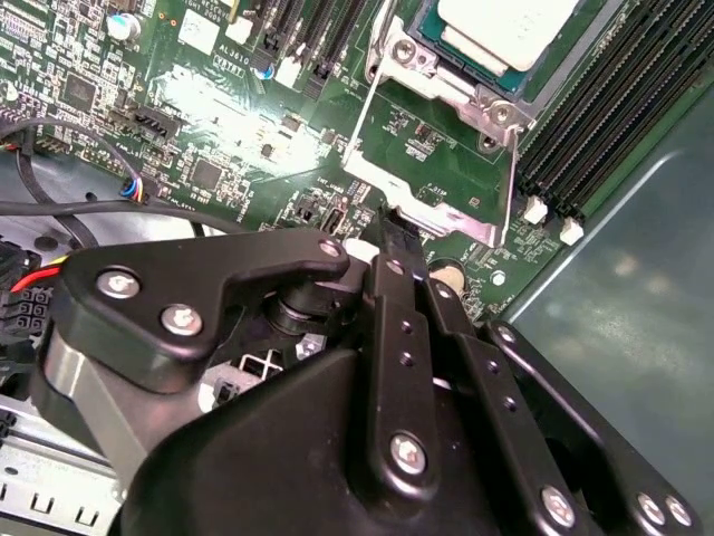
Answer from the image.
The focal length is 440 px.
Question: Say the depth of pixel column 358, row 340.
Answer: 10.0 cm

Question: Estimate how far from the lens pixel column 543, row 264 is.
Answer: 21.8 cm

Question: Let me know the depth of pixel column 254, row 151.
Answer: 19.2 cm

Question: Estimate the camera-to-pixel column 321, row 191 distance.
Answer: 20.0 cm

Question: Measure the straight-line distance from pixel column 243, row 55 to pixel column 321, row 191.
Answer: 6.3 cm

